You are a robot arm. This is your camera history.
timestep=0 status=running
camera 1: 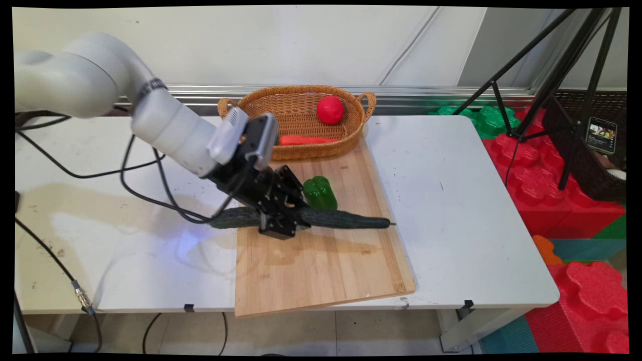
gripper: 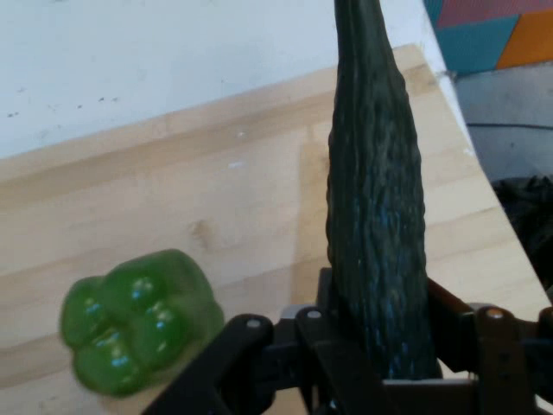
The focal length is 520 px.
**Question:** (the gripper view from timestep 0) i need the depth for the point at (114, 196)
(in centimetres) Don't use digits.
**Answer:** thirty-six centimetres

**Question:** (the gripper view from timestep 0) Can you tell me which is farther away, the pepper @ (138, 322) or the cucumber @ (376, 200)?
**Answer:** the pepper

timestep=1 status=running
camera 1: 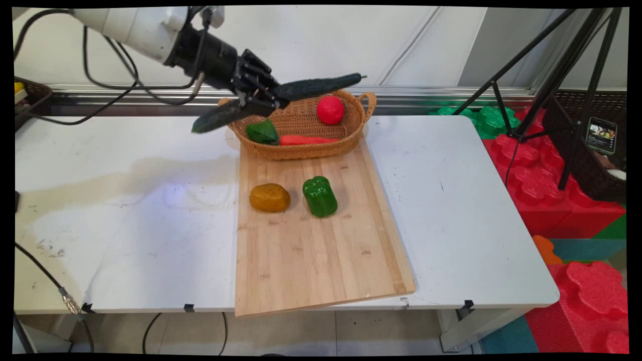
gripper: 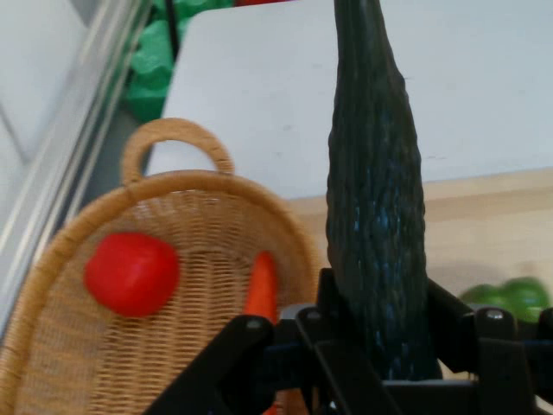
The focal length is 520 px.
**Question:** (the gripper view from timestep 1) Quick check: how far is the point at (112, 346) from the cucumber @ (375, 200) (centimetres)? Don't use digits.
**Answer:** forty-one centimetres

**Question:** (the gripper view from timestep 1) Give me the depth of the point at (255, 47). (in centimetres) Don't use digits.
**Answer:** seventy-two centimetres

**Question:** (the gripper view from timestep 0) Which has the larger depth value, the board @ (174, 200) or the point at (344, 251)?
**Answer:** the board @ (174, 200)

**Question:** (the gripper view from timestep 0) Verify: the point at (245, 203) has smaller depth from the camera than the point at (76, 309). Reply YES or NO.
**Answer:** NO

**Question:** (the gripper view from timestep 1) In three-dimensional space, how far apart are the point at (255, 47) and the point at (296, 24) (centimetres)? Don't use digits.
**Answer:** seven centimetres

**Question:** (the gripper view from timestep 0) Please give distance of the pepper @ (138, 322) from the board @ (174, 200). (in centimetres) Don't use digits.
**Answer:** thirteen centimetres

